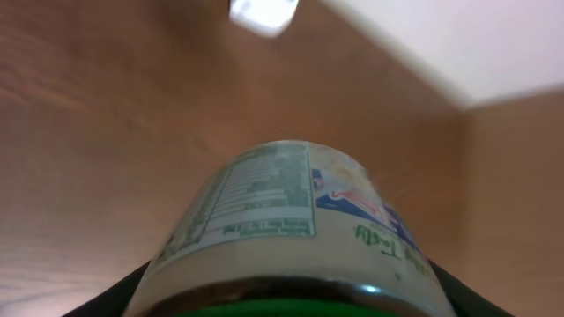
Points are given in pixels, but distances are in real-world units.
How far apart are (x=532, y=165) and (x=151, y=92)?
0.912 metres

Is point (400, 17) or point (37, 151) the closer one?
point (37, 151)

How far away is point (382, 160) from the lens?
636 mm

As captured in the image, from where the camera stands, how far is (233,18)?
426mm

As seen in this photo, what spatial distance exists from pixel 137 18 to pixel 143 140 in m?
0.151

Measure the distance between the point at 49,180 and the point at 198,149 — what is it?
16.3cm

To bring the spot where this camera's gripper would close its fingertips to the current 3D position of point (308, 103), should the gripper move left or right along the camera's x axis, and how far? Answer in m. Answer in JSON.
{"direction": "right", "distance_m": 0.045}

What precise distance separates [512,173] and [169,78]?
2.914 ft

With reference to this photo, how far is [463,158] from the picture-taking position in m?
0.883

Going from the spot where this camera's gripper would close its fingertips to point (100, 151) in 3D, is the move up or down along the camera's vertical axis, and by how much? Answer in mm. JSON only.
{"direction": "up", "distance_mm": 41}

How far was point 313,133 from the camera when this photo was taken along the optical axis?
51.5cm

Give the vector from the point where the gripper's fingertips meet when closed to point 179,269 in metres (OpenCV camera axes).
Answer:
(-0.021, -0.010, -0.036)

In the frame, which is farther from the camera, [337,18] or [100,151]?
[337,18]

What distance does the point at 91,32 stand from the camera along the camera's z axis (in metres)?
0.319

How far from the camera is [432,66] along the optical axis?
2.418ft

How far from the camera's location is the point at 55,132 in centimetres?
29.7

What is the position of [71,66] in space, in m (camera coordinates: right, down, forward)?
(-0.231, -0.100, 0.308)

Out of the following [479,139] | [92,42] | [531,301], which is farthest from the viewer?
[479,139]

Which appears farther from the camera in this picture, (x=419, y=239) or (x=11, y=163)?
(x=419, y=239)

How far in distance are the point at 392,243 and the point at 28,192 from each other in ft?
1.166

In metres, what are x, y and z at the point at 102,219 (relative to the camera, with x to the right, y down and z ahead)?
(-0.205, 0.069, 0.320)

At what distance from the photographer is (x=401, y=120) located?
68.5 cm

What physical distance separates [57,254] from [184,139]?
18.3cm

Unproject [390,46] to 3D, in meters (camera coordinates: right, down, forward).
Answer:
(0.250, -0.265, 0.669)

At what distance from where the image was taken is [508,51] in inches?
25.39

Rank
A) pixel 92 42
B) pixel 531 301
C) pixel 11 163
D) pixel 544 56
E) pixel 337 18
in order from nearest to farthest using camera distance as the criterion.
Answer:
pixel 11 163
pixel 92 42
pixel 337 18
pixel 544 56
pixel 531 301

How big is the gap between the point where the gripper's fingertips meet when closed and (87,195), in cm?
30.6
